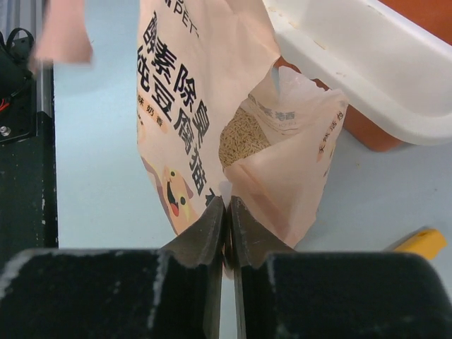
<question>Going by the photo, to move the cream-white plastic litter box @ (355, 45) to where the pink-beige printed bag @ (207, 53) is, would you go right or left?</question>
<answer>left</answer>
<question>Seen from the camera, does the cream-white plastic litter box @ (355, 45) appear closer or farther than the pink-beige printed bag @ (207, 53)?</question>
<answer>farther</answer>
